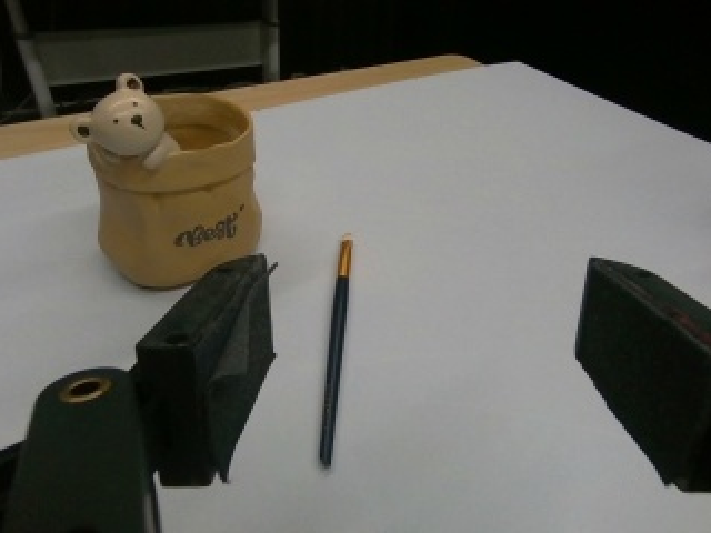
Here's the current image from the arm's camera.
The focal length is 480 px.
### Looking at this photo, is the spot at column 329, row 498 farther from the camera than the paintbrush located at column 336, row 345? True or false?
False

### How long would a straight line from the spot at column 329, row 498 to the paintbrush located at column 336, row 345 be (mm)?
~73 millimeters

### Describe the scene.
Two dark gripper jaws reach over a white surface where a slim dark brush with a gold-colored band lies. A tan pot decorated with a small bear figure stands at the left. The background is mostly dark, with a strip of wood-colored table edge visible.

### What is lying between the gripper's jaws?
A thin brush

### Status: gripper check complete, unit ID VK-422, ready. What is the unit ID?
The unit ID is VK-422.

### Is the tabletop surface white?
Yes, it is white.

